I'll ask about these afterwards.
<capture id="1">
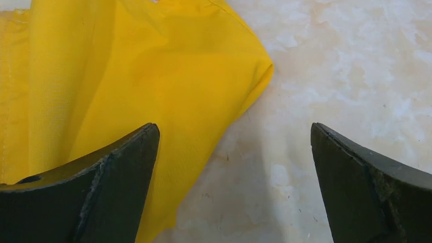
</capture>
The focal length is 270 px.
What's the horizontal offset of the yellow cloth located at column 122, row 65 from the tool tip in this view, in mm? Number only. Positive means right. -74
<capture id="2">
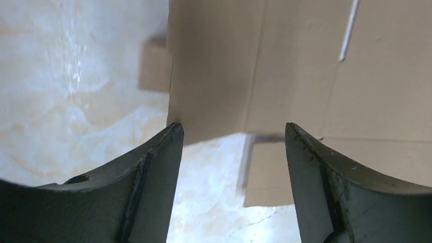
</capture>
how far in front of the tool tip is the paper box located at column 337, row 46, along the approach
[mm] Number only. 64
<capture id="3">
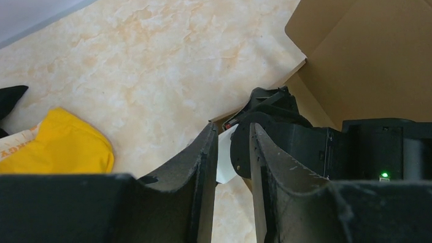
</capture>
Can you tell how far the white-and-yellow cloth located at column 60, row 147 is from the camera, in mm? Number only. 426
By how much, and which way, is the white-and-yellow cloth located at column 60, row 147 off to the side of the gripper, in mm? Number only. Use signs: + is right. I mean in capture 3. -279
